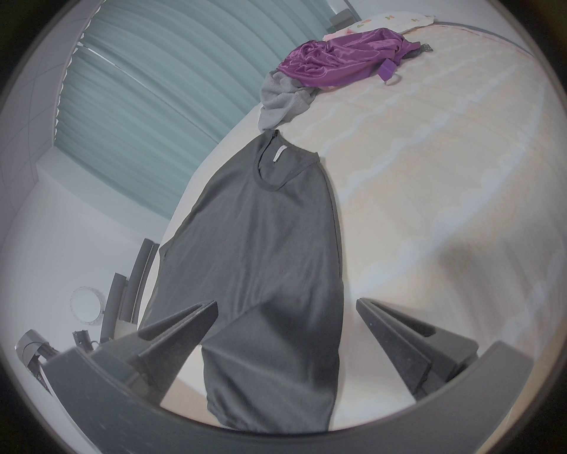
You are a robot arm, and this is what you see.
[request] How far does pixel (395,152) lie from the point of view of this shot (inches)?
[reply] Pixel (395,152) sits 4.3 in from the camera.
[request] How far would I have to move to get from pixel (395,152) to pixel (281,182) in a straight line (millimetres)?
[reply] The Euclidean distance from pixel (395,152) to pixel (281,182) measures 132 mm.
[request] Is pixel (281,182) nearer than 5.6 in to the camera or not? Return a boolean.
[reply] false
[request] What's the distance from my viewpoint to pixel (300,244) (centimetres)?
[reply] Seen from the camera, pixel (300,244) lies at a depth of 13.0 cm.
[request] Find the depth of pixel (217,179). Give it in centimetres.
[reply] In camera coordinates, pixel (217,179) has a depth of 35.5 cm.
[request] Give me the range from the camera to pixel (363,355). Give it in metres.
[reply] The camera is separated from pixel (363,355) by 0.066 m.
